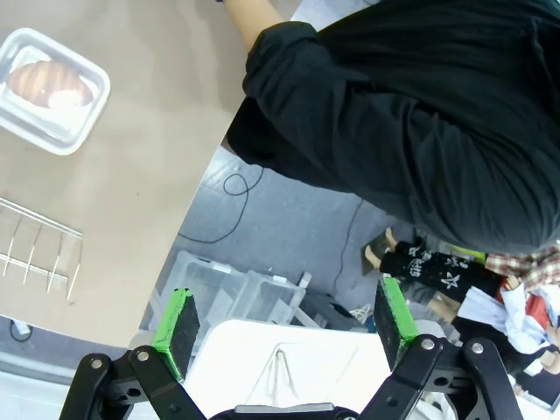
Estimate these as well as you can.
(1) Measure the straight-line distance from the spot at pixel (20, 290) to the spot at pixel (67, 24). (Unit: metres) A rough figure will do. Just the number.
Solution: 0.44
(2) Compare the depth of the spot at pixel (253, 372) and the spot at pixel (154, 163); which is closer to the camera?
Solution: spot at pixel (154, 163)
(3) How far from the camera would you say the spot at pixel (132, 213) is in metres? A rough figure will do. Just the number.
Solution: 0.50
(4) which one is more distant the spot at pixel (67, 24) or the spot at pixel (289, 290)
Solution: spot at pixel (289, 290)
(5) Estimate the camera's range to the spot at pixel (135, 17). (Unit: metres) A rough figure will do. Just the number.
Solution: 0.40
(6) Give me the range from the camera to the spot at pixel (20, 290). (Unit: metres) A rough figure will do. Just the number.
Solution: 0.41
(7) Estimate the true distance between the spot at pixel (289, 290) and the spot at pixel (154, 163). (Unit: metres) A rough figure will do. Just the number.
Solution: 1.54
